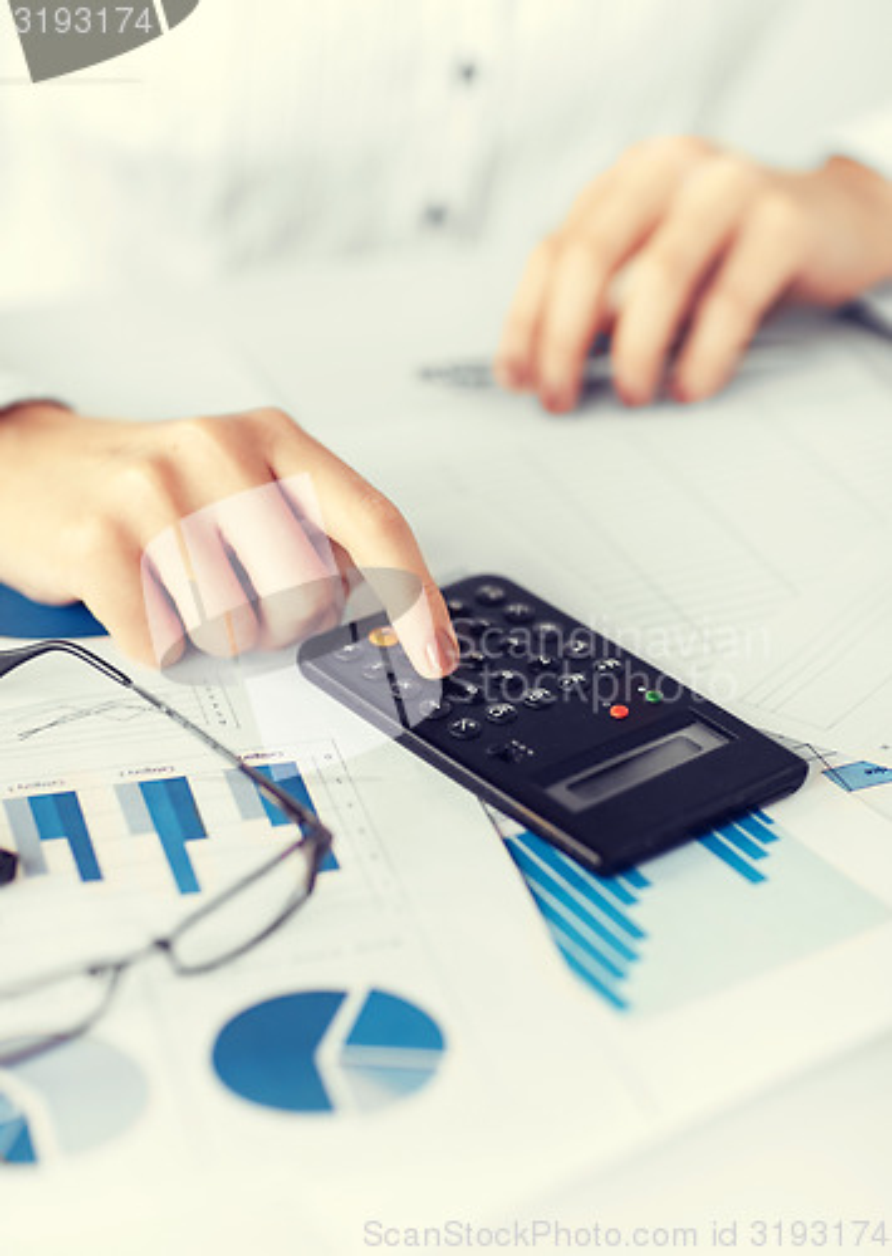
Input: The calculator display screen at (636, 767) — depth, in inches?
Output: In camera coordinates, the calculator display screen at (636, 767) has a depth of 20.7in.
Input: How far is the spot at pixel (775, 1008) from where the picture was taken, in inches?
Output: The spot at pixel (775, 1008) sits 18.5in from the camera.
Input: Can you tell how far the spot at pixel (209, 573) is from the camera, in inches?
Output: The z-distance from the camera to the spot at pixel (209, 573) is 22.4in.
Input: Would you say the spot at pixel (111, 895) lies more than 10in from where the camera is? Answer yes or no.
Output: Yes.
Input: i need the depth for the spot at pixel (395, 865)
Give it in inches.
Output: The z-distance from the camera to the spot at pixel (395, 865) is 19.7in.
